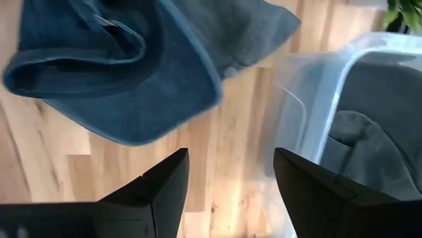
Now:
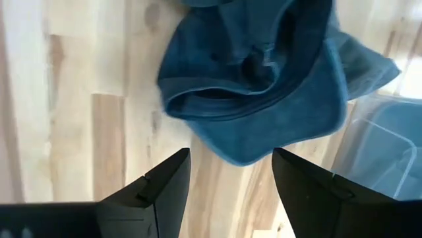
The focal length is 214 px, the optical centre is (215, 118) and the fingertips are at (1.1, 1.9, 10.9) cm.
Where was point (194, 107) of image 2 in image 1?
[54, 83]
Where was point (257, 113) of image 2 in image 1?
[139, 85]
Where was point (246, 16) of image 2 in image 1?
out of view
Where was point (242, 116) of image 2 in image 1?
[124, 90]
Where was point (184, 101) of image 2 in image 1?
[36, 77]
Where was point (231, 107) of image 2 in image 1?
[108, 81]
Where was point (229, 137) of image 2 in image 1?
[111, 115]
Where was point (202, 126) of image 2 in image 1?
[68, 105]
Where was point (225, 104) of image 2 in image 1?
[99, 78]
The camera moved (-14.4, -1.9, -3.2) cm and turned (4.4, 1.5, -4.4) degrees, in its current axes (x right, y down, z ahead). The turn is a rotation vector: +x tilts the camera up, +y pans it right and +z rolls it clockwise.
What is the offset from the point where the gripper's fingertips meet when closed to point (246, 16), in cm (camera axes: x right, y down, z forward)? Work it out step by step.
Match in image 1: out of view, so can't triangulate
Estimated depth ≈ 23.0 cm
Right of the camera = (x − centre x) × depth ÷ focal length = (246 − 215) × 23.0 ÷ 214 = 3.3 cm
Down from the camera = (y − centre y) × depth ÷ focal length = (16 − 118) × 23.0 ÷ 214 = -11.0 cm
From the fingertips = (right, down, depth) − fingertips = (3.3, -11.0, 23.0) − (1.1, 1.9, 10.9) = (2.2, -12.9, 12.1) cm
Would closing now pinch that exact spot? no
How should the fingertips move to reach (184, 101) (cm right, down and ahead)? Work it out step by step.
Match in image 1: (36, 77)
Lens distortion: small
With the camera's turn undone = (36, 77) rotated by (-4.4, -1.5, 4.4) degrees = (32, 79)
Disparity in x = 32 − 184 = -152 px
Pixels from centre = 32 − 215 = -183 px
Depth = (focal length × move right − pixels from centre × move ahead) ÷ disparity = (214 × (-14.4) − (-183) × (-3.2)) ÷ (-152) = (-3081.6 − 585.6) ÷ (-152) = -3667.2 ÷ (-152) = 24.1 cm
Right of the camera = (x − centre x) × depth ÷ focal length = (184 − 215) × 24.1 ÷ 214 = -3.5 cm
Down from the camera = (y − centre y) × depth ÷ focal length = (101 − 118) × 24.1 ÷ 214 = -1.9 cm
From the fingertips = (right, down, depth) − fingertips = (-3.5, -1.9, 24.1) − (1.1, 1.9, 10.9) = (-4.6, -3.8, 13.2) cm
Would closing now pinch that exact spot? no
